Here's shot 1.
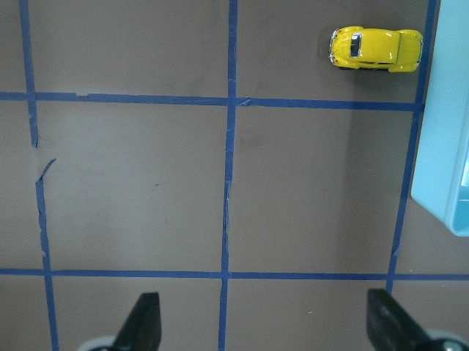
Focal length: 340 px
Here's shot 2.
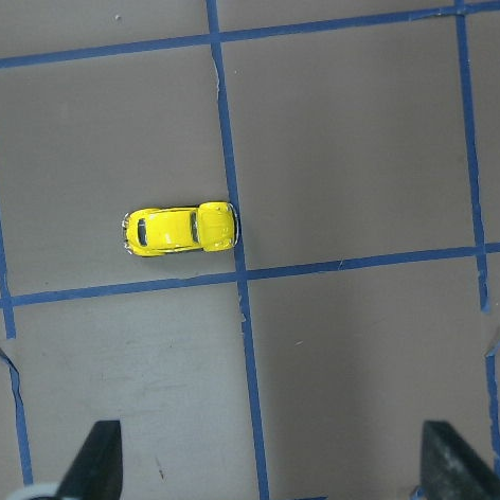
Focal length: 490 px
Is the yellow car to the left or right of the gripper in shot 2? left
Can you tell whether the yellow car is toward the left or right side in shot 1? right
